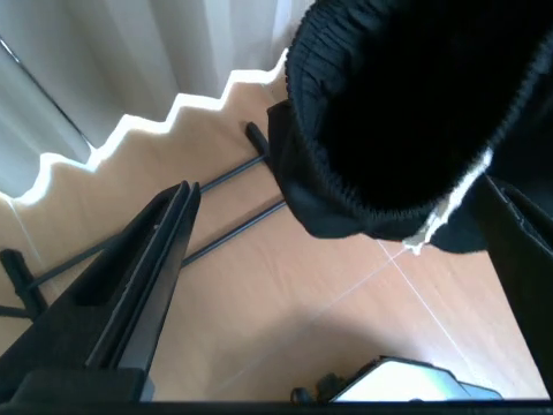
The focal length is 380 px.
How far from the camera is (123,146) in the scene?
49.49 inches

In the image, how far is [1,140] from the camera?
3.287 ft

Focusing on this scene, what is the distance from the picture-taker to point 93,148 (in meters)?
1.217

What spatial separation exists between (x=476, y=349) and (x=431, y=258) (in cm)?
29.2

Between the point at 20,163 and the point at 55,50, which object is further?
the point at 20,163

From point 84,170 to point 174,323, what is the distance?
1.852 feet

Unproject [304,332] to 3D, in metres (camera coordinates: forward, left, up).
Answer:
(1.059, -0.083, -0.356)

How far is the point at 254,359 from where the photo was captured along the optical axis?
1030 mm

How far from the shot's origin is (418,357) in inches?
40.55

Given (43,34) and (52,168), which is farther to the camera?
(52,168)

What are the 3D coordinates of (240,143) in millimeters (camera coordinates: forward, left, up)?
(1276, 118, 215)

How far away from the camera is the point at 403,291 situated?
111.1 cm

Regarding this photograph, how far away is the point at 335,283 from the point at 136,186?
2.251 feet

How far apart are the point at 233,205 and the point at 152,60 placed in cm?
47.5

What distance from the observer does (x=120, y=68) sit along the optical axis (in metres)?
1.042

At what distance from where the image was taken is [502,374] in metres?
1.012

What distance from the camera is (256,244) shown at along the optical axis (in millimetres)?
1154

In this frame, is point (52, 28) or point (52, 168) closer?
point (52, 28)

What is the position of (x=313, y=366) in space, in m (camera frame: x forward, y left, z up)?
(1.023, -0.105, -0.438)

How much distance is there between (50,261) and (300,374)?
77.0 cm

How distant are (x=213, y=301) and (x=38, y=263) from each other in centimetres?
50.0
